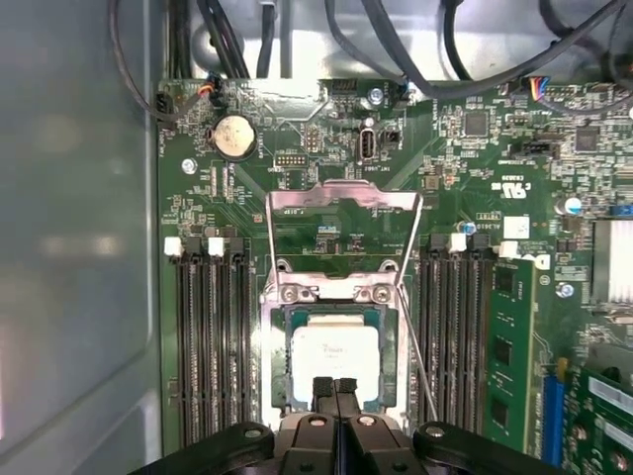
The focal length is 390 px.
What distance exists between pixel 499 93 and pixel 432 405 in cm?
16.5

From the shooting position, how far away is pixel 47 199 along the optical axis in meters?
0.120

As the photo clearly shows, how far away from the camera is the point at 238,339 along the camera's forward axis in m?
0.201

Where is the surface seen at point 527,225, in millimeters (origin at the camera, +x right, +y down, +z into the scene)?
(111, -9, 202)

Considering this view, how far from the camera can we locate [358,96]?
19.9 centimetres

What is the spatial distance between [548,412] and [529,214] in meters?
0.104

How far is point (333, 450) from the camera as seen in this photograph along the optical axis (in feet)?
0.318

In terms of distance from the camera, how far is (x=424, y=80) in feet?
0.574

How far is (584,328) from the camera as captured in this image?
0.673 feet

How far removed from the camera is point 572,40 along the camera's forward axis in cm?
18.2

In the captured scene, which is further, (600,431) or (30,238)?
(600,431)

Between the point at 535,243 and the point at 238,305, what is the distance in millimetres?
157

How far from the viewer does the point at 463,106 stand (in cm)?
20.0

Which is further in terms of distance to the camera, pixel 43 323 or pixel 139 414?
pixel 139 414

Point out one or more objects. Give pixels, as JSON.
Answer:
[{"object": "cpu cover", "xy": [341, 201]}]

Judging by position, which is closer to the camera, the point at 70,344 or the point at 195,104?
the point at 70,344

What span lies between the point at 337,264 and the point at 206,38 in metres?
0.141

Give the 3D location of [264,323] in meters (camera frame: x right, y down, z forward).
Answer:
(-0.025, 0.042, 0.202)
